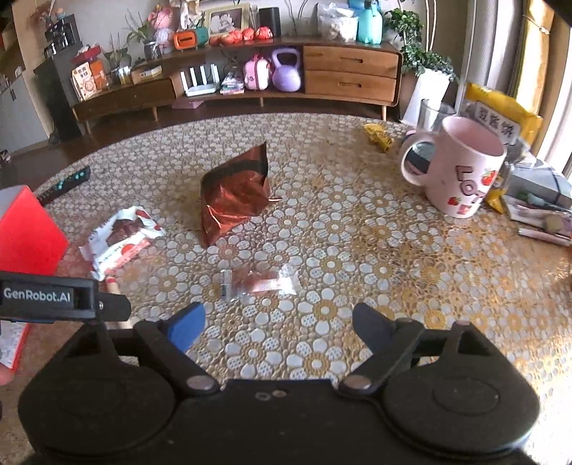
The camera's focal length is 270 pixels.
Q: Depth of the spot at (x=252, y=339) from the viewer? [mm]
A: 199 millimetres
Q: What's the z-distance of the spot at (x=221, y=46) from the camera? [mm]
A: 1205 millimetres
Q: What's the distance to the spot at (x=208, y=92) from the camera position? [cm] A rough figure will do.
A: 149 centimetres
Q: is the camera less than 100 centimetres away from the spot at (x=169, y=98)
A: No
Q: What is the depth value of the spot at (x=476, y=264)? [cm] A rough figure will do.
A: 22 centimetres
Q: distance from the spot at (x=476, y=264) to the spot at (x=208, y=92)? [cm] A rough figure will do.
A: 174 centimetres
